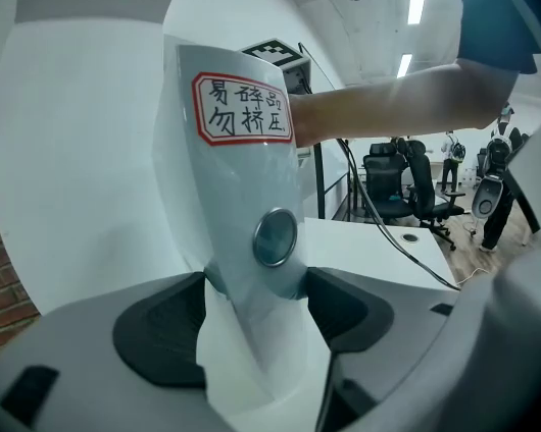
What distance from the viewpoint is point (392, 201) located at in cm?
169.0

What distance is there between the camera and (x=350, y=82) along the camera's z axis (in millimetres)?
2912

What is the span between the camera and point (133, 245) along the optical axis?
252 mm

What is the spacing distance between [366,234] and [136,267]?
0.703m

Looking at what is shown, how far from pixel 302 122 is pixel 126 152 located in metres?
0.334

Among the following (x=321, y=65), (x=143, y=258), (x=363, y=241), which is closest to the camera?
(x=143, y=258)

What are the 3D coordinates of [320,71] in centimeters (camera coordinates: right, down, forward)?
(39.7, -103.9, 83.0)

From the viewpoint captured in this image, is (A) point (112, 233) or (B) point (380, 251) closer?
(A) point (112, 233)

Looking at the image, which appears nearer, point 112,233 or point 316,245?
point 112,233

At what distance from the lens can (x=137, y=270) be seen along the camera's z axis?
10.29 inches

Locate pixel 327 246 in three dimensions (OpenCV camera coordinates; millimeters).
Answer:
(192, 104, 517)

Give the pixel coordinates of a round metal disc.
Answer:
[276, 236]

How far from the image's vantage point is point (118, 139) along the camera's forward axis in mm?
197

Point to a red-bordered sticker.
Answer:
(243, 108)

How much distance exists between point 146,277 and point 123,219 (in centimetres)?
14.3

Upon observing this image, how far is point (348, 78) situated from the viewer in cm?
279.9

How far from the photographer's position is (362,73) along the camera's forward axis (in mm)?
2540

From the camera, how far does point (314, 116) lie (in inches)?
5.63

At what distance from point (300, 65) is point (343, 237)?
540mm
